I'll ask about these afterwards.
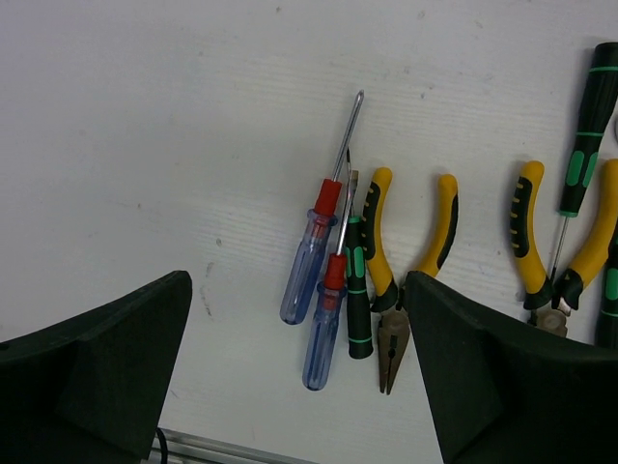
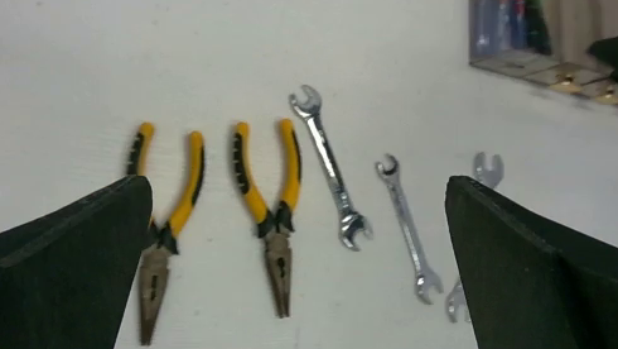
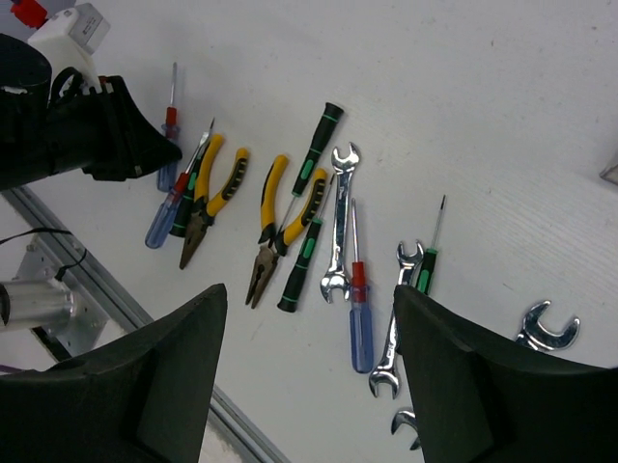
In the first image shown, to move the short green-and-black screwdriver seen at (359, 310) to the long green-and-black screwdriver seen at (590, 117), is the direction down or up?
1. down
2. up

2

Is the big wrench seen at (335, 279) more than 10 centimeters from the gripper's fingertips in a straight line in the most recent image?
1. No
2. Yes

2

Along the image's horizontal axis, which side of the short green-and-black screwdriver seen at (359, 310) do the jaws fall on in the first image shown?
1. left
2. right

1

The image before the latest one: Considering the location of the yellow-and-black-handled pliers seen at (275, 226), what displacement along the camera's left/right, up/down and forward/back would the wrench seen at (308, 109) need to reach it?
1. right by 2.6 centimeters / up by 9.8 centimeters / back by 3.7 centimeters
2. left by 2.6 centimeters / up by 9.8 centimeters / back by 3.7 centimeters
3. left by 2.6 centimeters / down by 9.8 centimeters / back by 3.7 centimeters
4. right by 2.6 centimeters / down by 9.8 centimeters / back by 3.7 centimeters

3

